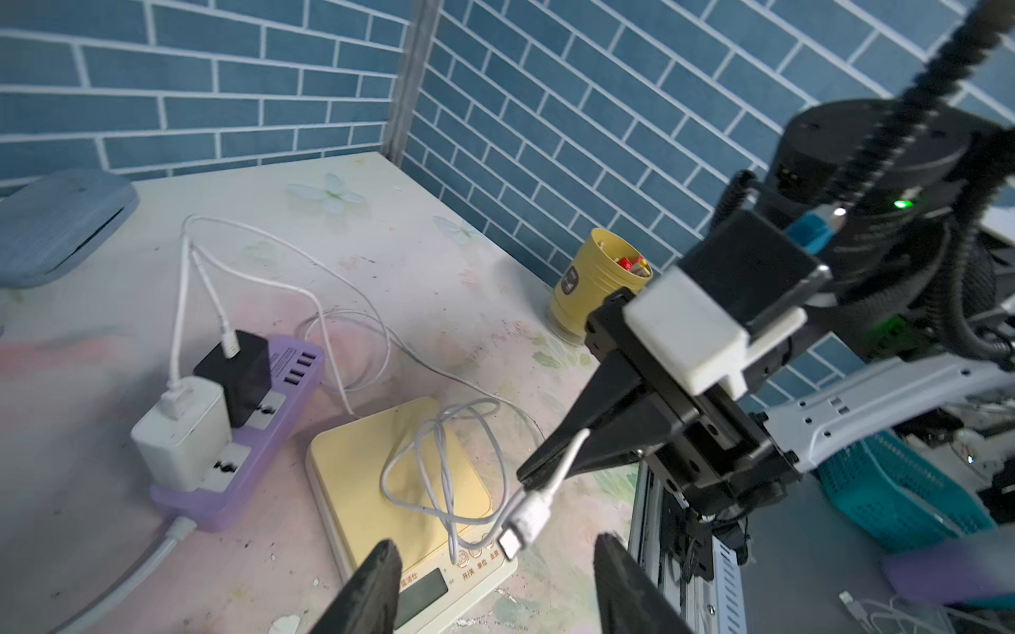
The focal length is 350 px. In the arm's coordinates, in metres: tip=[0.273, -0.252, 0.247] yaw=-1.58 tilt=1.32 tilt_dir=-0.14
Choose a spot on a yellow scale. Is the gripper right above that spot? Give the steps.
Yellow scale: at (350, 452)
Where the gripper would land: below the picture
Gap right in the picture ≈ -0.037 m
Gap up in the picture ≈ 0.123 m
Picture right, in the arm's axes = (cos(yaw), sin(yaw)) = (cos(-1.58), sin(-1.58)) = (-0.009, -1.000)
Picture up, in the arm's axes = (-sin(yaw), cos(yaw)) = (1.000, -0.009)
Move = gap right × picture right + gap up × picture up = -0.037 × (-0.009, -1.000) + 0.123 × (1.000, -0.009) = (0.123, 0.036) m
Goal = tip + move = (0.273, -0.252) + (0.123, 0.036) = (0.396, -0.216) m
Distance to move = √(0.123² + 0.036²) = 0.128 m
Lined up (within 0.02 m)? 0.128 ≥ 0.02, so no
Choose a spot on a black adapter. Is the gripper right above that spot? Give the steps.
Black adapter: at (241, 373)
Where the gripper would land: below the picture
Gap right in the picture ≈ -0.124 m
Gap up in the picture ≈ 0.134 m
Picture right, in the arm's axes = (cos(yaw), sin(yaw)) = (cos(-1.58), sin(-1.58)) = (-0.009, -1.000)
Picture up, in the arm's axes = (-sin(yaw), cos(yaw)) = (1.000, -0.009)
Move = gap right × picture right + gap up × picture up = -0.124 × (-0.009, -1.000) + 0.134 × (1.000, -0.009) = (0.135, 0.123) m
Goal = tip + move = (0.273, -0.252) + (0.135, 0.123) = (0.408, -0.129) m
Distance to move = √(0.135² + 0.123²) = 0.183 m
Lined up (within 0.02 m)? 0.183 ≥ 0.02, so no
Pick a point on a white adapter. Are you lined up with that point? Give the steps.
White adapter: at (181, 443)
Where the gripper would land: below the picture
Gap right in the picture ≈ -0.130 m
Gap up in the picture ≈ 0.078 m
Picture right, in the arm's axes = (cos(yaw), sin(yaw)) = (cos(-1.58), sin(-1.58)) = (-0.009, -1.000)
Picture up, in the arm's axes = (-sin(yaw), cos(yaw)) = (1.000, -0.009)
Move = gap right × picture right + gap up × picture up = -0.130 × (-0.009, -1.000) + 0.078 × (1.000, -0.009) = (0.079, 0.129) m
Goal = tip + move = (0.273, -0.252) + (0.079, 0.129) = (0.352, -0.123) m
Distance to move = √(0.079² + 0.129²) = 0.151 m
Lined up (within 0.02 m)? 0.151 ≥ 0.02, so no
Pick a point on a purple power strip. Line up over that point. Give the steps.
Purple power strip: at (213, 509)
Where the gripper would land: below the picture
Gap right in the picture ≈ -0.111 m
Gap up in the picture ≈ 0.066 m
Picture right, in the arm's axes = (cos(yaw), sin(yaw)) = (cos(-1.58), sin(-1.58)) = (-0.009, -1.000)
Picture up, in the arm's axes = (-sin(yaw), cos(yaw)) = (1.000, -0.009)
Move = gap right × picture right + gap up × picture up = -0.111 × (-0.009, -1.000) + 0.066 × (1.000, -0.009) = (0.067, 0.110) m
Goal = tip + move = (0.273, -0.252) + (0.067, 0.110) = (0.340, -0.142) m
Distance to move = √(0.067² + 0.110²) = 0.129 m
Already lined up (within 0.02 m)? 0.129 ≥ 0.02, so no
